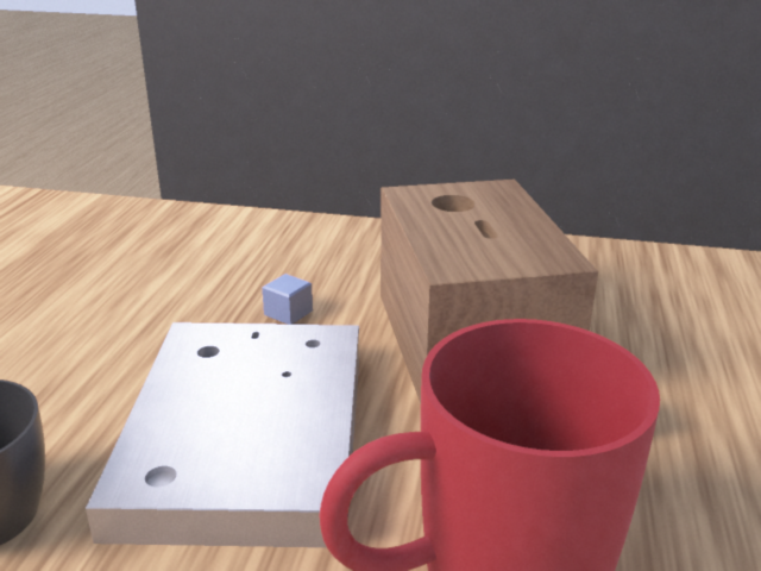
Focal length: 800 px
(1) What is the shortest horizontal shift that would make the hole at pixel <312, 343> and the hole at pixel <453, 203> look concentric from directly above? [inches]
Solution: 4.0 inches.
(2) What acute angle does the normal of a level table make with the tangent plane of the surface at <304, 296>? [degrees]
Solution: 1 degree.
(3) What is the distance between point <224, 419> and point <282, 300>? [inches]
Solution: 4.8 inches.
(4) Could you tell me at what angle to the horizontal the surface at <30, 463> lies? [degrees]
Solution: 85 degrees.
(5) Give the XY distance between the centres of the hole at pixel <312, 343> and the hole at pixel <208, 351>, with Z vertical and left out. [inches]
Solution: 2.2 inches.
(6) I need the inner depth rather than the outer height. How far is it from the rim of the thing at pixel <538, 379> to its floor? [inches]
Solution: 3.5 inches.
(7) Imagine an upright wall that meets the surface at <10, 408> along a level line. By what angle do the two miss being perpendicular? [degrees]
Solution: 86 degrees.
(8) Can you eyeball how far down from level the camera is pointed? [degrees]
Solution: 29 degrees.
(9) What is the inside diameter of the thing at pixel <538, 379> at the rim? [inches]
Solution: 3.1 inches.
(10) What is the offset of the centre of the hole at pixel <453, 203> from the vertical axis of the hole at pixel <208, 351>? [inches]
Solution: 6.1 inches.
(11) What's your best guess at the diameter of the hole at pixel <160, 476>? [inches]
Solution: 0.5 inches.
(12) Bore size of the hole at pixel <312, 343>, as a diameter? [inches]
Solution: 0.3 inches.
